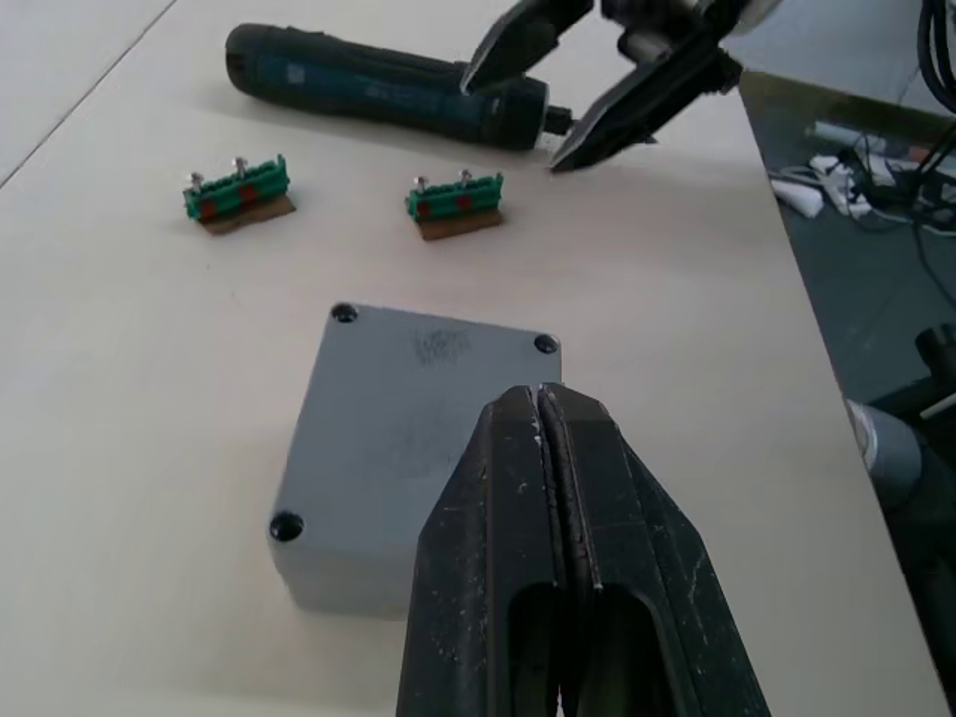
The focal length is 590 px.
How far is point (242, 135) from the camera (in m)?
0.303
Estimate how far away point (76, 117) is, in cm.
29.1
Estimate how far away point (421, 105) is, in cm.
28.8
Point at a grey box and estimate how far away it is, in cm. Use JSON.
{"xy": [404, 381], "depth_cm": 15.6}
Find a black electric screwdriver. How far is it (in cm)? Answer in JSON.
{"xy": [323, 73], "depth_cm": 28.5}
